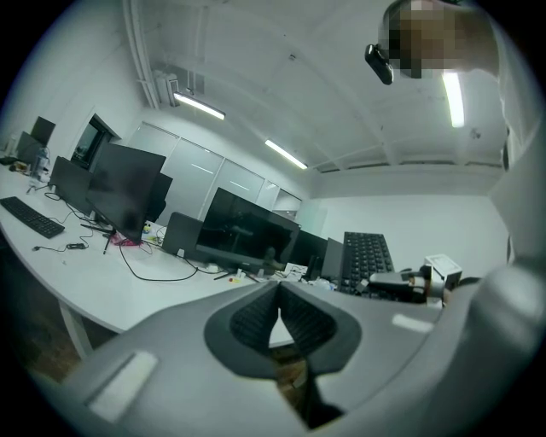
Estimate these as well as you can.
[INFO] the spot at x=273, y=188 z-depth: 3.74 m.
[INFO] the spot at x=187, y=115 camera range: 2.52 m.
[INFO] closer to viewer the spot at x=213, y=146 vs the spot at x=335, y=164: The spot at x=213, y=146.
[INFO] camera-to-spot at x=335, y=135 distance: 2.61 m.
